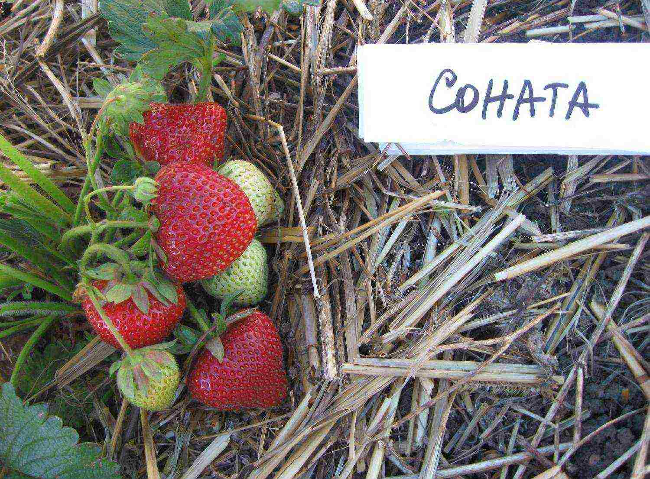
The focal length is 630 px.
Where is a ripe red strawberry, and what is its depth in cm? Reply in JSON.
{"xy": [201, 220], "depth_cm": 21.1}
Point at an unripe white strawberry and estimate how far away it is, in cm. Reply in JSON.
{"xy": [243, 277], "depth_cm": 24.1}
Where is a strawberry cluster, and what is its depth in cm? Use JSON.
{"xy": [190, 254], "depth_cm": 21.3}
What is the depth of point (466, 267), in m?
0.245
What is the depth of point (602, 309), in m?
0.244
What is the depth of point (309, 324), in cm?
24.9
